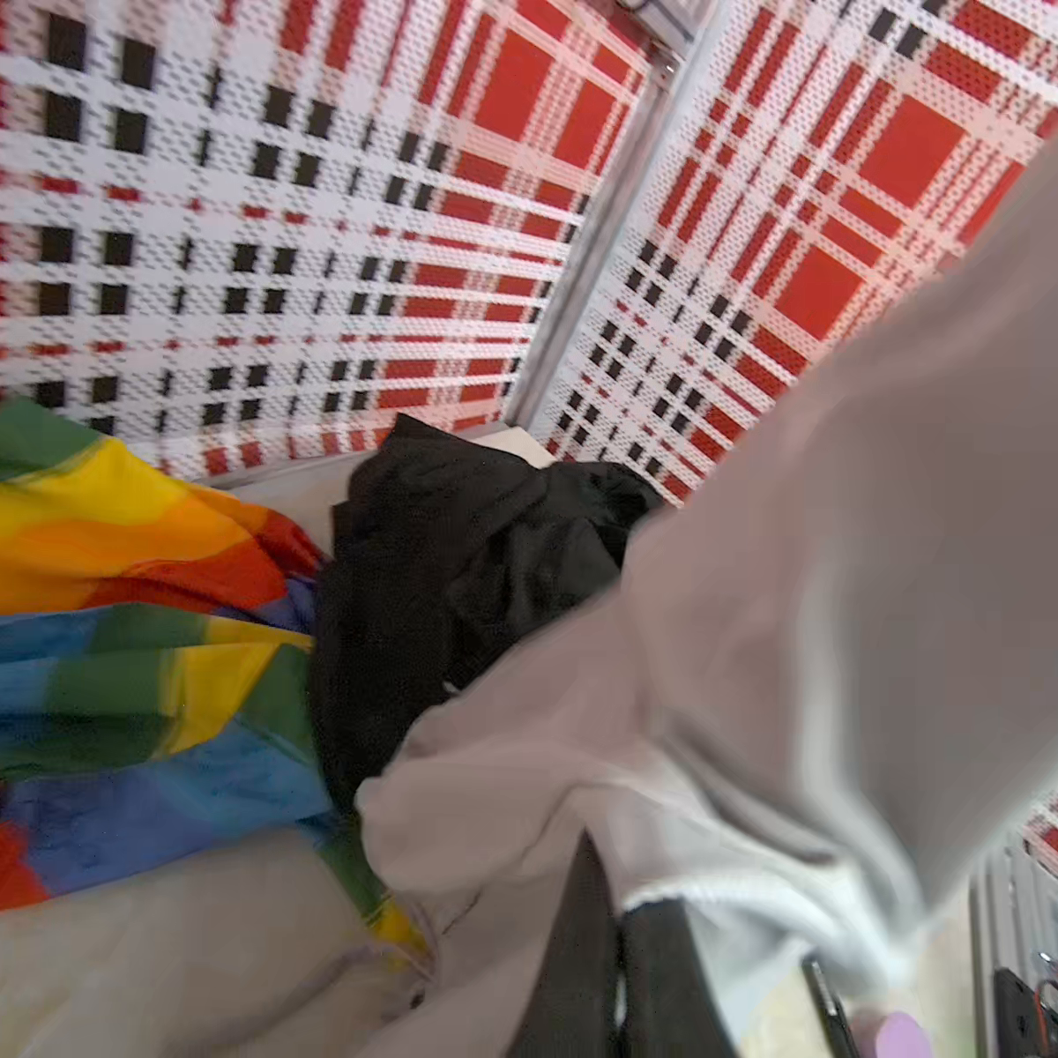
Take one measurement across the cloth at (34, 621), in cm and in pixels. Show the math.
Real size ≈ 27.2 cm
Edges: (24, 402), (47, 897)
Size in pixels = √((47 − 24)² + (897 − 402)²) = 496 px
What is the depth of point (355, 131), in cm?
42.8
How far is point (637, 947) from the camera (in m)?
0.068
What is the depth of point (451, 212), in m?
0.549
